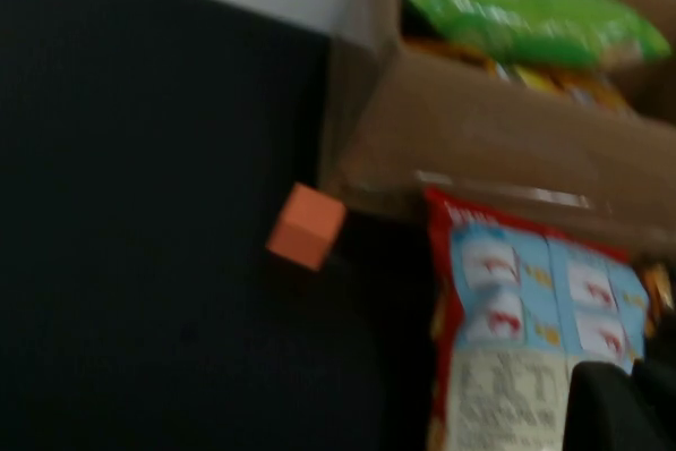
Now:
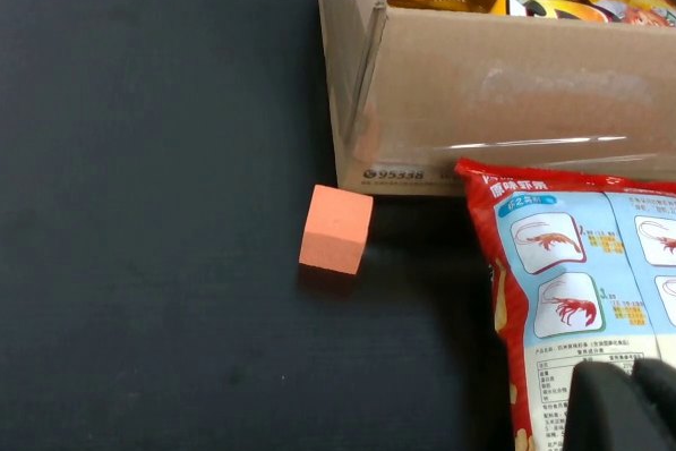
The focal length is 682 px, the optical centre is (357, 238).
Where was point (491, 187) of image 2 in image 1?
[451, 213]
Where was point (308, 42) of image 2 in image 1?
[316, 73]
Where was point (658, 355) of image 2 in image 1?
[565, 370]
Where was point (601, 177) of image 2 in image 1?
[546, 226]
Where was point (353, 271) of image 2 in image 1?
[315, 266]
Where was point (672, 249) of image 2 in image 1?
[593, 293]
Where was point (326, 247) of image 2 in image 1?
[296, 237]
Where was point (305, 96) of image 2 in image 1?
[304, 116]
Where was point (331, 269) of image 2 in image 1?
[295, 259]
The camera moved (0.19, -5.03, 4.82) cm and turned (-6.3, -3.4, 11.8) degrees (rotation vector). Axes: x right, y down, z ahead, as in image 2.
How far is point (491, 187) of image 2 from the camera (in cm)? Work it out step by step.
Same point in image 1: (451, 213)
Lens distortion: small
Corrected for the turn = (451, 213) rotated by (6.3, 3.4, -11.8) degrees = (479, 114)
Disparity in y = 114 − 187 = -73 px
Pixels from centre = 114 − 238 = -124 px
Depth = (focal length × move down − pixels from centre × move ahead) ÷ disparity = (682 × (-5.03) − (-124) × 4.82) ÷ (-73) = (-3430.46 − (-597.68)) ÷ (-73) = -2832.78 ÷ (-73) = 38.8 cm
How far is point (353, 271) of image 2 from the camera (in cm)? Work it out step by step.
Same point in image 1: (315, 266)
Lens distortion: small
Corrected for the turn = (315, 266) rotated by (6.3, 3.4, -11.8) degrees = (354, 195)
Disparity in y = 195 − 271 = -76 px
Pixels from centre = 195 − 238 = -43 px
Depth = (focal length × move down − pixels from centre × move ahead) ÷ disparity = (682 × (-5.03) − (-43) × 4.82) ÷ (-76) = (-3430.46 − (-207.26)) ÷ (-76) = -3223.2 ÷ (-76) = 42.4 cm
